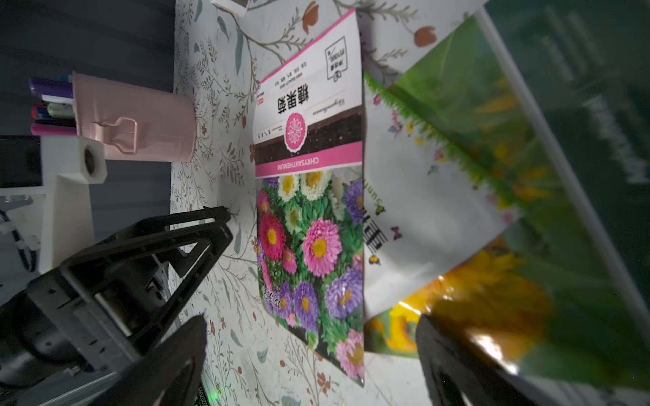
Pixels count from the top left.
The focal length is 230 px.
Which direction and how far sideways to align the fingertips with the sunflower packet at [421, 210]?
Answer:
right: 4.6 cm
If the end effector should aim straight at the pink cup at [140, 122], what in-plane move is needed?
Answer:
left: 20.1 cm, up: 4.5 cm
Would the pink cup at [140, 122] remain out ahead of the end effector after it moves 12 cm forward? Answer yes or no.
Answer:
yes
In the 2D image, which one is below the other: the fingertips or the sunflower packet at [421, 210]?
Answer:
the fingertips
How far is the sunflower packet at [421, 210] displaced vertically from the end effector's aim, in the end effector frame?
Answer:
up: 3.9 cm
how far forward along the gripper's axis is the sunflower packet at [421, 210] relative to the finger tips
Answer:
2.6 cm
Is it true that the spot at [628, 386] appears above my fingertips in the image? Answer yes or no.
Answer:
no
